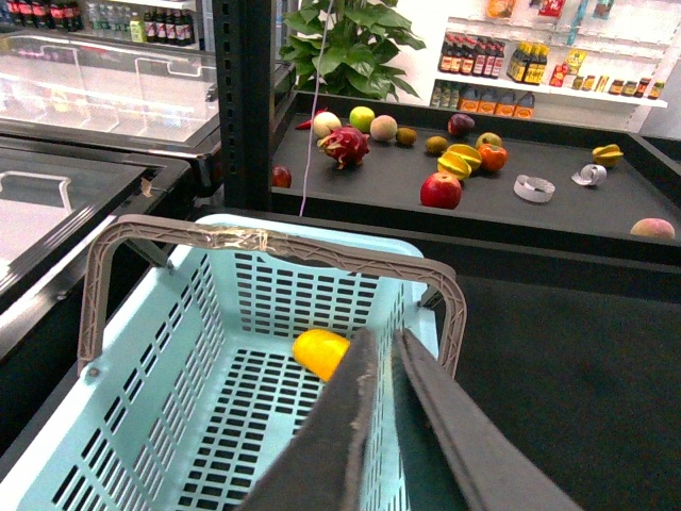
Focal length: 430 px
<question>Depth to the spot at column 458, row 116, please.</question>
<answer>~141.3 centimeters</answer>
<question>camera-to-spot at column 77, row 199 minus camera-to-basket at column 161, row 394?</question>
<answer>~26.1 centimeters</answer>
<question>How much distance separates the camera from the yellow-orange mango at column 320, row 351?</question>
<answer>~55.7 centimeters</answer>
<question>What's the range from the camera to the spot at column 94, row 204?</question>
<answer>~61.2 centimeters</answer>
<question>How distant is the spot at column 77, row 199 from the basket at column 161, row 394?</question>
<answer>~43.1 centimeters</answer>
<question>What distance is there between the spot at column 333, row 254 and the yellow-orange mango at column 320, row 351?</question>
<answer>~28.5 centimeters</answer>
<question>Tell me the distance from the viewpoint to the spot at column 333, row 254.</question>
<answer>~30.1 centimeters</answer>
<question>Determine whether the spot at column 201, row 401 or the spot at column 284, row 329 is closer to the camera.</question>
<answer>the spot at column 201, row 401</answer>
